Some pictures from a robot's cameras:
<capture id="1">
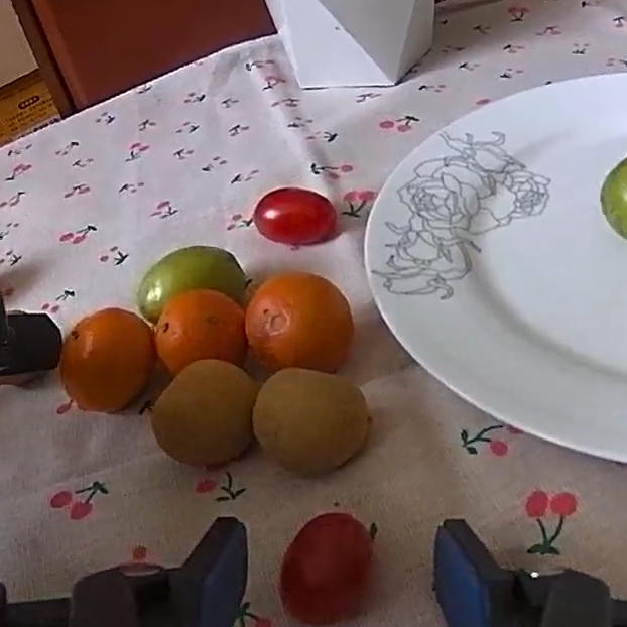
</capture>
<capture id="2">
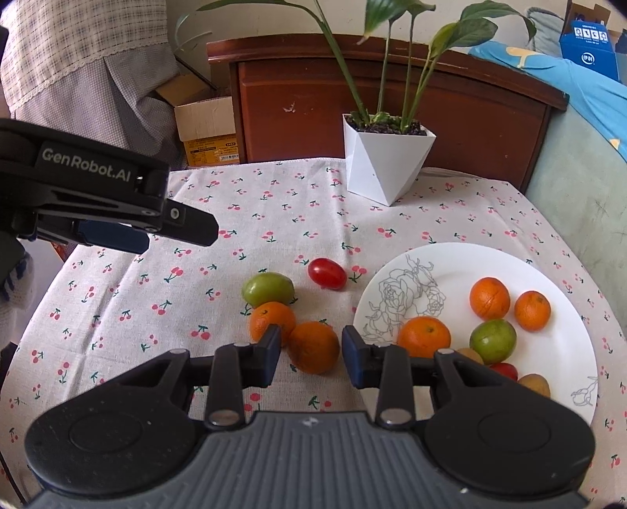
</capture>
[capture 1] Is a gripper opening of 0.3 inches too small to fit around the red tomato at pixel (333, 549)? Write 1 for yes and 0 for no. 1
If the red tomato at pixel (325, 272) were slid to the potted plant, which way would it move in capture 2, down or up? up
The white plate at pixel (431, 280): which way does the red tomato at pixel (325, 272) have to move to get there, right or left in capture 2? right
